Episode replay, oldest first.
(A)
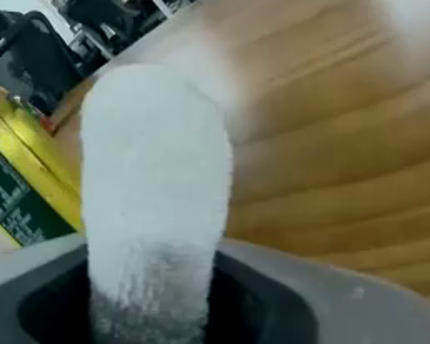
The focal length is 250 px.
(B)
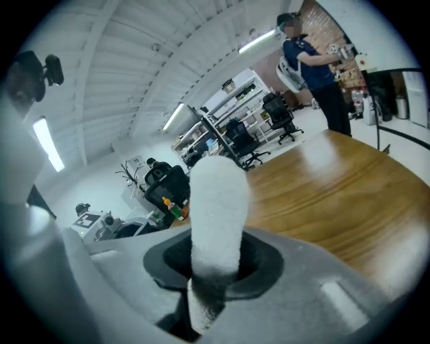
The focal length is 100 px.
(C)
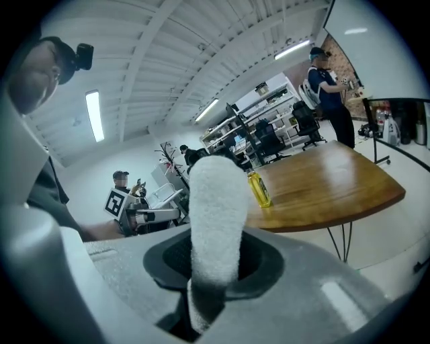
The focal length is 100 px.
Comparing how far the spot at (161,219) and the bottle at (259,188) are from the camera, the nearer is the spot at (161,219).
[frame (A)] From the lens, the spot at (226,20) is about 286 millimeters away.
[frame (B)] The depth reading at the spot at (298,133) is 1933 millimeters.
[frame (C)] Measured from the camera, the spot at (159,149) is 2891 millimeters away.
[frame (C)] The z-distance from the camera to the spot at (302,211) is 260 millimeters.
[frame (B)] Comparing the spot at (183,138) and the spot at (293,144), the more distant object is the spot at (183,138).
